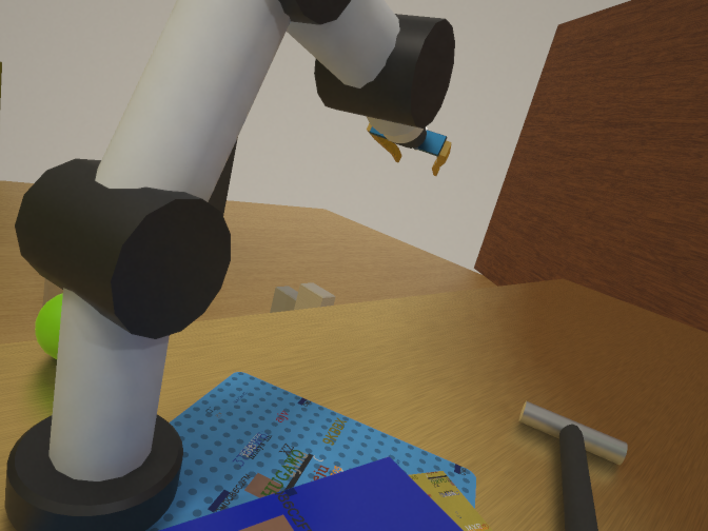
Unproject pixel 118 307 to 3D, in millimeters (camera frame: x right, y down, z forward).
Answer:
(-120, 21, 226)

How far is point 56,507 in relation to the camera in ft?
0.85

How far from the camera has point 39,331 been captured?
41.6 centimetres

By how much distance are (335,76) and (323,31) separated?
6.8 centimetres

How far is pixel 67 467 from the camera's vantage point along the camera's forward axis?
0.28 m

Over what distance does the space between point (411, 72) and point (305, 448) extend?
1.098 feet

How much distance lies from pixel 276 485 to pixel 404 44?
0.36m

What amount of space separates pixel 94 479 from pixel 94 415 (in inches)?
1.89

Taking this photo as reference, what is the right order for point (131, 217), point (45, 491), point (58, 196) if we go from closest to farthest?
point (131, 217) < point (58, 196) < point (45, 491)

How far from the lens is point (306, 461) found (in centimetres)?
40.6

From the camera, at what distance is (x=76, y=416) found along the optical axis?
0.27 metres

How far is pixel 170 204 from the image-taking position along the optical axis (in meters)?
0.23

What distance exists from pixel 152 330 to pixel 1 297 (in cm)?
222.7

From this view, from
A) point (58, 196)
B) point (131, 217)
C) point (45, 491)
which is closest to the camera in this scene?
point (131, 217)

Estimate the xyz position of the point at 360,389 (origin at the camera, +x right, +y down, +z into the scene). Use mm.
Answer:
(7, 148, 553)

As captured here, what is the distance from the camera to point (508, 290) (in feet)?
4.11

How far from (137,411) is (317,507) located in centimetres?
12.9

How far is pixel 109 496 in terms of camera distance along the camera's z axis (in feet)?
0.90

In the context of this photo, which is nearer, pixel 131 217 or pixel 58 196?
pixel 131 217

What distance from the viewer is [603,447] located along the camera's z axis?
1.789 ft

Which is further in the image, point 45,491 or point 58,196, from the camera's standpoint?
point 45,491

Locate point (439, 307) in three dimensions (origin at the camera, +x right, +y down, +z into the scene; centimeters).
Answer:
(17.2, 8.4, 95.1)
